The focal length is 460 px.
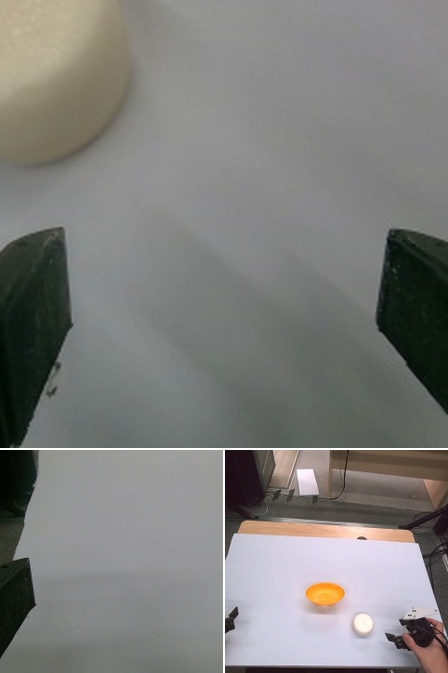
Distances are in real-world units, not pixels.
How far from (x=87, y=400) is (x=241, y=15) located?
0.128 metres

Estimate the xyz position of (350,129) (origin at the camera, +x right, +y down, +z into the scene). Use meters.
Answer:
(0.037, -0.028, 0.139)

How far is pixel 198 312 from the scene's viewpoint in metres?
0.125

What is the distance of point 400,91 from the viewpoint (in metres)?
0.142

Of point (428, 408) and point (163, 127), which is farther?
point (163, 127)

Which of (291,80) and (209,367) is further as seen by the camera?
(291,80)

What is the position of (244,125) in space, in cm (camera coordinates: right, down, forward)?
(0.6, -3.0, 14.1)

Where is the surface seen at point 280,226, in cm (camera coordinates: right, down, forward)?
(1.6, 0.1, 13.1)

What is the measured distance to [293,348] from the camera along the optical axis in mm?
121

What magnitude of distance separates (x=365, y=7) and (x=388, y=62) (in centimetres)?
2.1

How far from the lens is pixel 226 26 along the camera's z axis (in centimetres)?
15.1

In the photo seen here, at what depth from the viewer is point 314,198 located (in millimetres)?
133

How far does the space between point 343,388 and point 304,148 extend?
68mm

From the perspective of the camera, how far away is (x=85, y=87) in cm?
12.2

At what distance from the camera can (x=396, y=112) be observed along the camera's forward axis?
0.140m

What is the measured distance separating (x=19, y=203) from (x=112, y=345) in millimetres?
53

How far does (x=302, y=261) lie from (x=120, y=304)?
5.2 cm

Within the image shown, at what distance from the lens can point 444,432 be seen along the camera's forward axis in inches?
4.52

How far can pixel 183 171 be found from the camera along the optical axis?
0.137 meters

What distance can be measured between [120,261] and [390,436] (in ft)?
0.274
